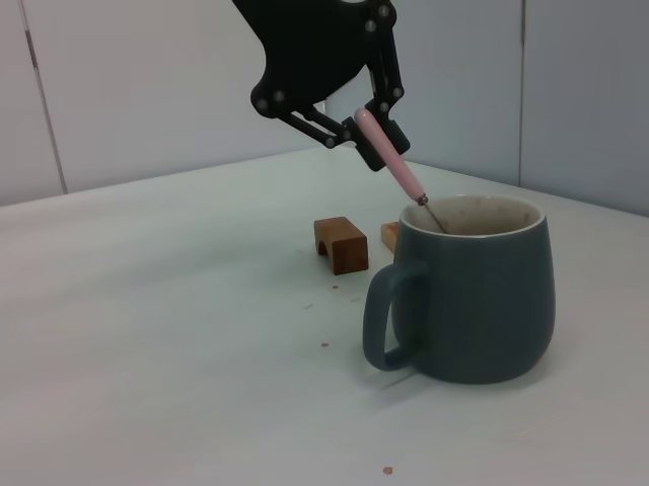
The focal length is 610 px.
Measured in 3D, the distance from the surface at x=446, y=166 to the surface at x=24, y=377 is 22.4 inches.
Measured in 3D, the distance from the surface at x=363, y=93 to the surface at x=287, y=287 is 19.5 inches.
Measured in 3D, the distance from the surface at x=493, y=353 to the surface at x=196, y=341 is 7.7 inches.
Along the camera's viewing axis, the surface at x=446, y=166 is 31.6 inches out.
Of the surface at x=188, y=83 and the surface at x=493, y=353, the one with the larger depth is the surface at x=188, y=83.
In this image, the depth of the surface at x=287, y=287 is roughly 19.3 inches.
